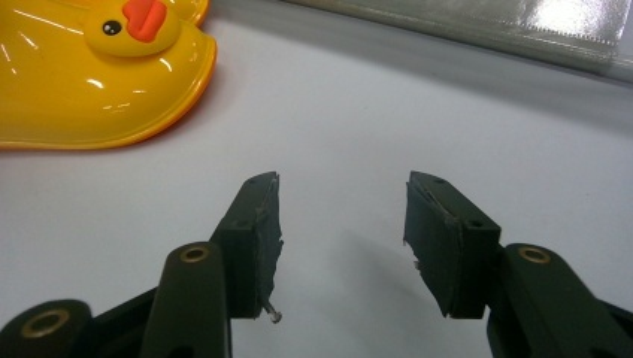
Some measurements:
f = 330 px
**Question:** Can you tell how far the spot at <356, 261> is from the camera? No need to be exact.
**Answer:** 13 cm

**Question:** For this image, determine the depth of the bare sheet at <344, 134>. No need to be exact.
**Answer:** 17 cm

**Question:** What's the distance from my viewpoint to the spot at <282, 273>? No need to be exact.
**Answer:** 13 cm

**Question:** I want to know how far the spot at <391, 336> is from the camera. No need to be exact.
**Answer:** 11 cm

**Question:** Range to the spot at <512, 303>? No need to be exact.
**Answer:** 6 cm

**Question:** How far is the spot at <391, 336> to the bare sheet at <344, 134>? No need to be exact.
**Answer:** 10 cm

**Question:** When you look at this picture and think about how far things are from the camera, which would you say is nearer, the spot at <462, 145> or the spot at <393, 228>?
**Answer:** the spot at <393, 228>

